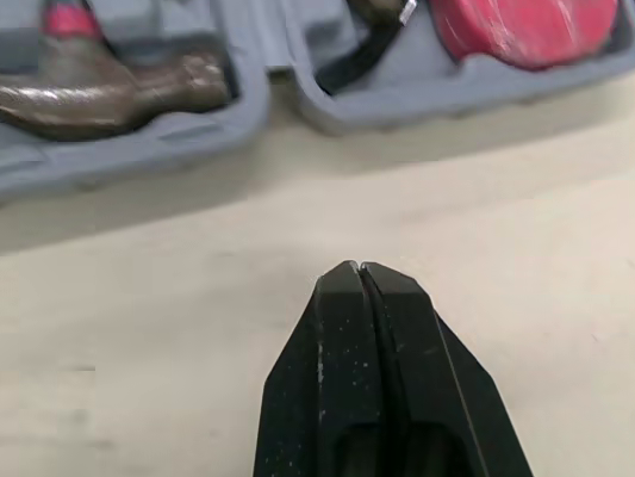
**How far away from the viewer does the surface at (x=297, y=118) sit? (Unit: centimetres) Spell it out.**
Fourteen centimetres

**Measured from the camera, is the surface at (x=368, y=357) farther than the surface at (x=247, y=289)?**
No

**what depth is the surface at (x=372, y=72) at
(Unit: centimetres) Spell it out.**
Fourteen centimetres

**The surface at (x=342, y=228) vs the surface at (x=384, y=320): is the first one nearer the camera?**
No

**Along the viewing direction, how far away is the surface at (x=589, y=321)? (Unit: centimetres) Spell it out.**
Fourteen centimetres

**Estimate how far the surface at (x=372, y=72) lies from the surface at (x=384, y=320) in the physical scene. (Unit: centimetres) Spell it out.**
Nine centimetres

**How far is the surface at (x=297, y=118) away from the surface at (x=247, y=289)? (Unit: centimetres) Spell it out.**
Five centimetres

